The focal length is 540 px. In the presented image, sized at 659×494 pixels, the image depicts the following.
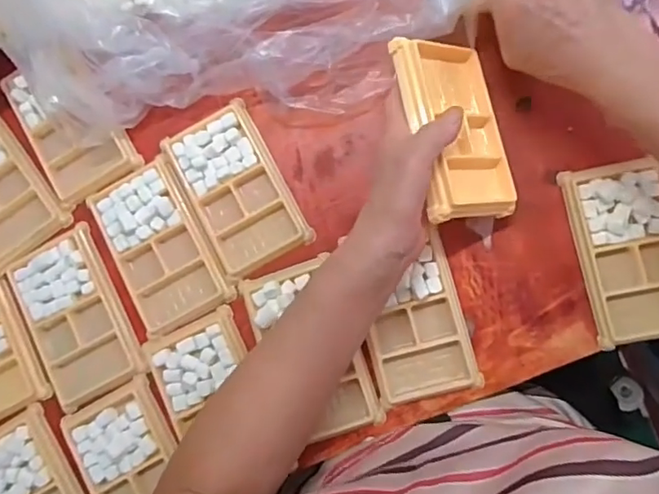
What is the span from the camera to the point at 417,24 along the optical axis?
0.401m

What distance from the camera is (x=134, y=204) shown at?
463 mm

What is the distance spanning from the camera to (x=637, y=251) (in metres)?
0.413

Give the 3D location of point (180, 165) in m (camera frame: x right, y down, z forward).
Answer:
(-0.124, -0.071, 0.458)

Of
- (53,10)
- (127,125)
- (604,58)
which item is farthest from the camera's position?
(127,125)

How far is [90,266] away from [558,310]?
0.385m

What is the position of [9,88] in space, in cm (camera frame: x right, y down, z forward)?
(-28.7, -14.5, 48.6)

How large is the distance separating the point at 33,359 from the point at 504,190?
1.346 feet

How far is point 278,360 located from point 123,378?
6.86 inches

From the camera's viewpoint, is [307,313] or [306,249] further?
[306,249]

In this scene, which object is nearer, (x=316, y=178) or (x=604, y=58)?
(x=604, y=58)

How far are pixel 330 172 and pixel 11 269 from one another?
0.933 ft

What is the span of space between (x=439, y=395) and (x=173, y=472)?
20.0cm

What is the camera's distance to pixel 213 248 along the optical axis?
457 millimetres

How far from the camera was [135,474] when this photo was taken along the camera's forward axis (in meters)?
0.462

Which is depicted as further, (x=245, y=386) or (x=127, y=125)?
(x=127, y=125)

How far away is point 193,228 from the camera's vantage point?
18.02 inches

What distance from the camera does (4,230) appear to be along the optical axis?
0.475 metres

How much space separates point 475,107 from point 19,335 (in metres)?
0.421

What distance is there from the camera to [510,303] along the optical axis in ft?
1.431

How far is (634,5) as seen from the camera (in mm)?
410

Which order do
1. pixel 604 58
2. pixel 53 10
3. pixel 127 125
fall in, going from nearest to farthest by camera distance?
pixel 604 58 → pixel 53 10 → pixel 127 125

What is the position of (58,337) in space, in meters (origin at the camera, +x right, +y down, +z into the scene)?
(-0.226, 0.073, 0.473)
